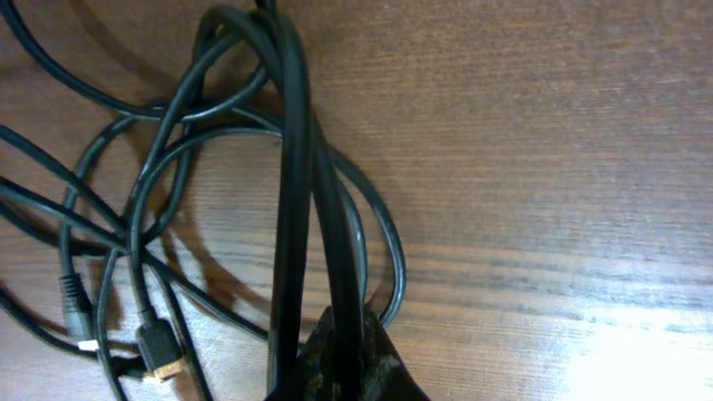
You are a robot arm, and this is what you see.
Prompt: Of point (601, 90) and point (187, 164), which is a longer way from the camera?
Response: point (187, 164)

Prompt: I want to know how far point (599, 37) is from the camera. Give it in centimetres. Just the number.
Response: 12.4

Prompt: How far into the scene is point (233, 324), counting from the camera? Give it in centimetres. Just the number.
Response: 18.7

